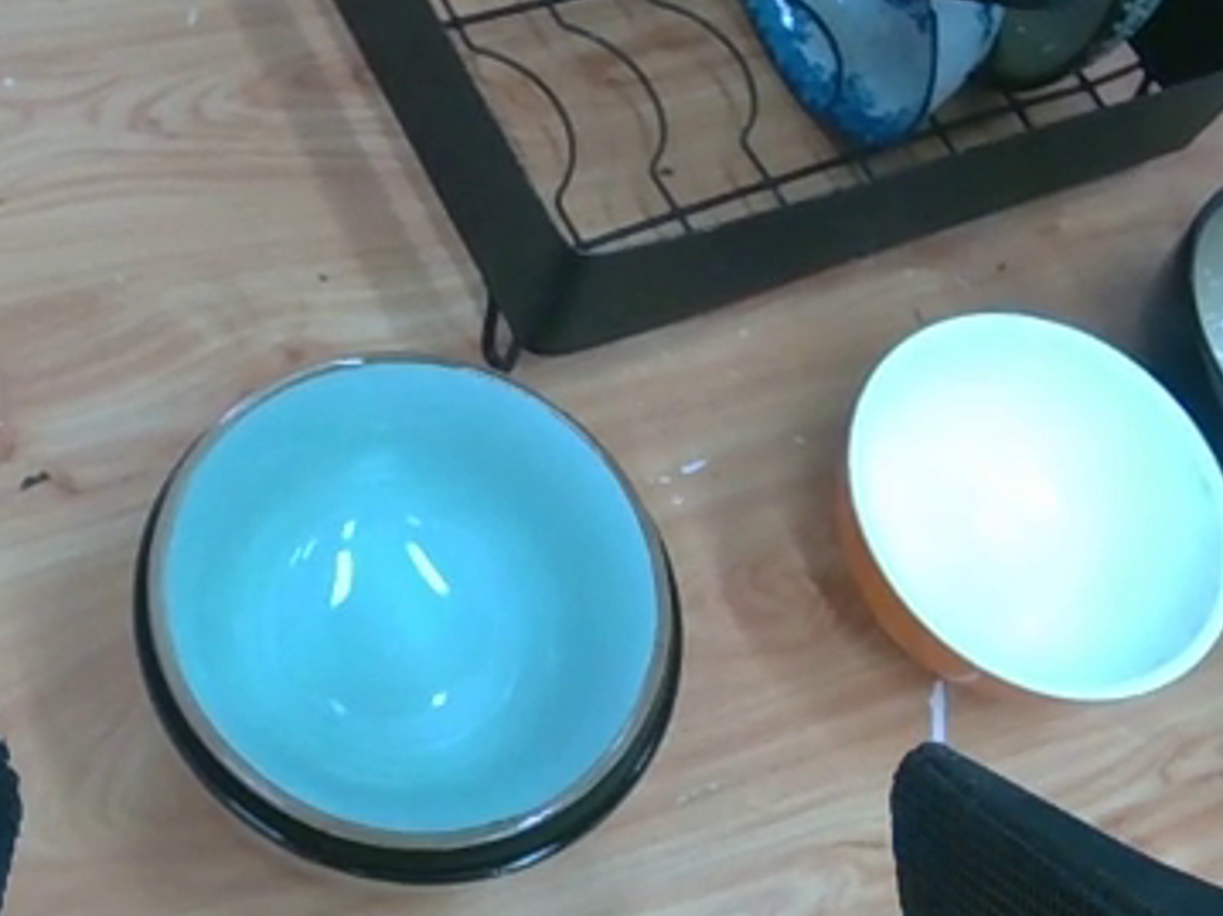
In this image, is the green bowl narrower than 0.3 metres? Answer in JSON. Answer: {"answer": true}
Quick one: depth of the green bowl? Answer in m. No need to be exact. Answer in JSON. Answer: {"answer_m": 0.38}
